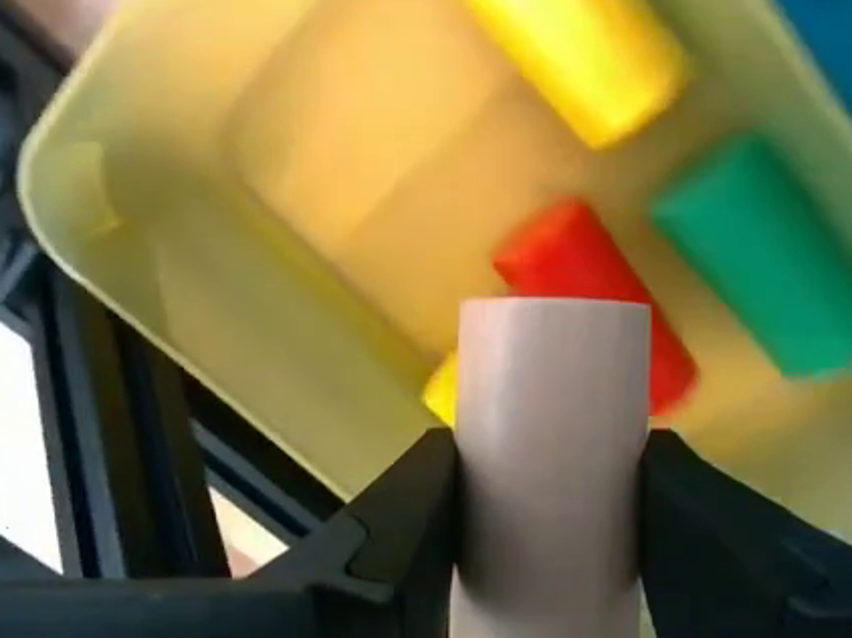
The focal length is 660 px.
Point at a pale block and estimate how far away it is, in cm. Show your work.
Pixel: (550, 384)
Opposite edges: (465, 500), (632, 505)
Apparent size = √((632 − 465)² + (505 − 500)²) = 167 px
Physical size ≈ 2.3 cm
Depth = focal length × physical size ÷ apparent size = 660 × 2.3 ÷ 167 = 9.1 cm
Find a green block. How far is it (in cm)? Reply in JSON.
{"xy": [762, 253], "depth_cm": 15.5}
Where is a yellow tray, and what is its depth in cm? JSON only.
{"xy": [116, 202], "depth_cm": 14.7}
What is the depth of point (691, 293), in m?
0.191
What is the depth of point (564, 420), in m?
0.087
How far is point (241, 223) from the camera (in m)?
0.185
